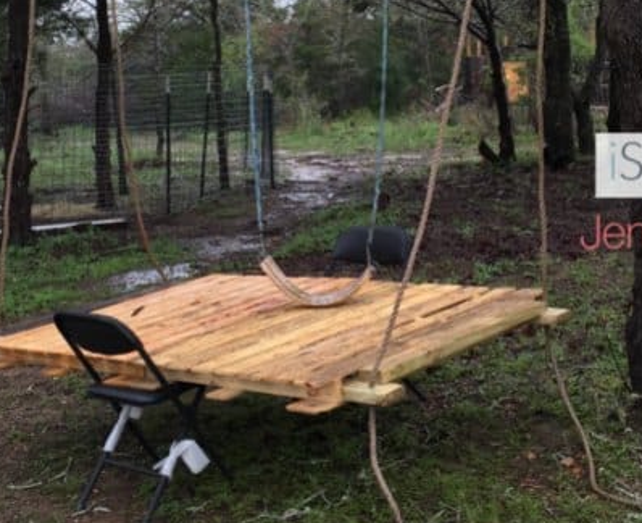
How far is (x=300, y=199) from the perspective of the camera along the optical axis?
477 inches

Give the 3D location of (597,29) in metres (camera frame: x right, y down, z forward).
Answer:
(3.41, -2.85, 12.21)

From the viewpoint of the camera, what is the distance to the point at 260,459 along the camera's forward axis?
4.04 meters

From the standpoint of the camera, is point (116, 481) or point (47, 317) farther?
point (47, 317)

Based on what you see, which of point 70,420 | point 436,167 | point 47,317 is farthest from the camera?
point 47,317

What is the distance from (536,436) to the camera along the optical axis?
13.4 ft

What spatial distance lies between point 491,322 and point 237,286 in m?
1.58

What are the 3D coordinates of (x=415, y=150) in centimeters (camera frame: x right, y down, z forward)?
(163, -191, 1717)

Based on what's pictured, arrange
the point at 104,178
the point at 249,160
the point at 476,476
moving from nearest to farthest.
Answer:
the point at 476,476
the point at 104,178
the point at 249,160

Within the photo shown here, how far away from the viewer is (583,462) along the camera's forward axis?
3.81 metres

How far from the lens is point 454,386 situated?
4.85 metres

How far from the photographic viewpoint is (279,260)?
8069mm

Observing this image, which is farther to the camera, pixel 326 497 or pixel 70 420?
pixel 70 420

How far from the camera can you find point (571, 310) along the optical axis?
19.3 feet

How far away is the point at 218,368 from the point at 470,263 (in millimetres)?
4277

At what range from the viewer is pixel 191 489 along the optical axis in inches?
149

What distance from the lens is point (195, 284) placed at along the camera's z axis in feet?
16.8

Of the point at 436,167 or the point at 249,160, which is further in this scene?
the point at 249,160

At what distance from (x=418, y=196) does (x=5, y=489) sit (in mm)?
7460

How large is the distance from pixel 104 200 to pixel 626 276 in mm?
6442

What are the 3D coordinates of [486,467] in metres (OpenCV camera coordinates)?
(0.62, 0.78, 3.81)

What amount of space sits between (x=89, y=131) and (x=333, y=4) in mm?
8269

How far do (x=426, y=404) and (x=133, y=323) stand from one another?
1.39 metres
